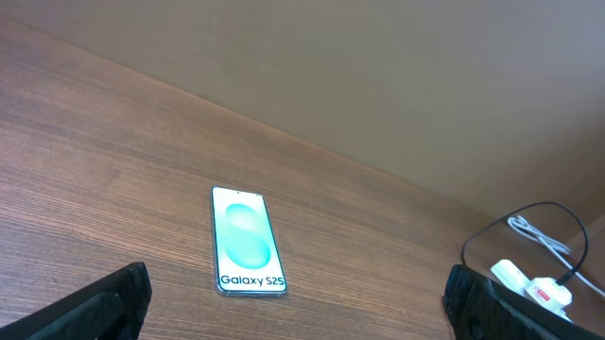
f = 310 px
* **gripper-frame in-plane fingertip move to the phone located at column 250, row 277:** left by 5 cm, down by 15 cm
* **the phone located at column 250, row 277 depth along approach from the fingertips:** 15 cm
